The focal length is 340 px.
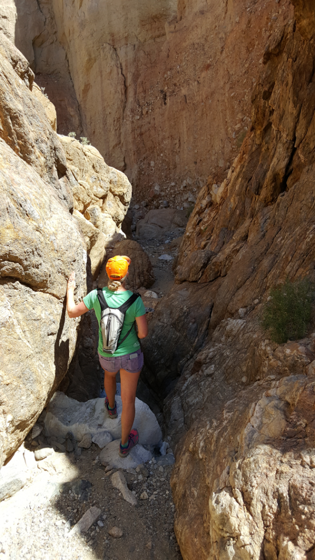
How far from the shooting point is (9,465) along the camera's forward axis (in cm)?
257

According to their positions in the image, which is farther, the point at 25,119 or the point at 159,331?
the point at 159,331

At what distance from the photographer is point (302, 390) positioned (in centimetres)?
215

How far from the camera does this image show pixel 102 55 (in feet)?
47.9

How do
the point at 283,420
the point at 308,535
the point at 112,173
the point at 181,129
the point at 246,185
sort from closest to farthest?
the point at 308,535, the point at 283,420, the point at 246,185, the point at 112,173, the point at 181,129

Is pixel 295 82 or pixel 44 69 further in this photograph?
pixel 44 69

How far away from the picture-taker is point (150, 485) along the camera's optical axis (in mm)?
2654

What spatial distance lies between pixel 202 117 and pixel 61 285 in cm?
1121

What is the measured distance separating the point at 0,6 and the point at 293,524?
69.4 feet

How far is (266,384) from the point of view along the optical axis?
267cm

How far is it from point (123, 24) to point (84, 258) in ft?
48.2

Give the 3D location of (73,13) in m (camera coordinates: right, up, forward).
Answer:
(-3.77, 11.98, 15.06)

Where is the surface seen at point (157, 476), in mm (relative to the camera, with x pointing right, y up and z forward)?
(2, -1601, 2729)

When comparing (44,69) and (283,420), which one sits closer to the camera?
(283,420)

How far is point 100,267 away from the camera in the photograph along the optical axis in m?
7.39

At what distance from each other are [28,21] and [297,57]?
16589 mm

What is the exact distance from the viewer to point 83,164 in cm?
709

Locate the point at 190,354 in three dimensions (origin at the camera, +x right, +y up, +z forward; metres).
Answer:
(0.46, -1.05, 4.75)

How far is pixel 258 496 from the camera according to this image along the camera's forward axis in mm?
1785

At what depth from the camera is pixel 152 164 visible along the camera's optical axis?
13914 mm

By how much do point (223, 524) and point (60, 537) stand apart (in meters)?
1.15

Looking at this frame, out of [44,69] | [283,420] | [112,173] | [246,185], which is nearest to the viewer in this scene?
[283,420]

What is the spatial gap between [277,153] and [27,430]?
489cm
